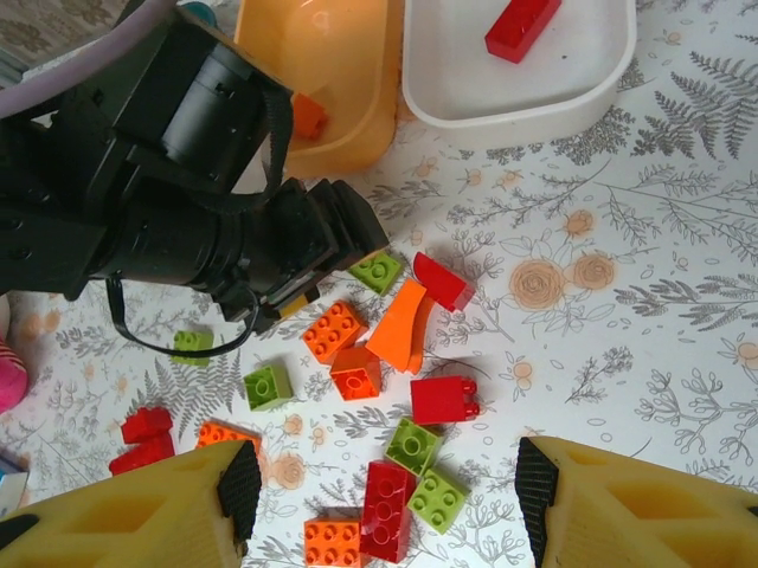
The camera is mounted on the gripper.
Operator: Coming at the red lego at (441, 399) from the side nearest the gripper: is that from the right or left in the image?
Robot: Left
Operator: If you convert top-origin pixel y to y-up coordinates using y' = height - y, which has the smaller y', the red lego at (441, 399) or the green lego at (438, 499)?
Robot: The green lego
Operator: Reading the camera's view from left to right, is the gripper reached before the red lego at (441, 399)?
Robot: Yes
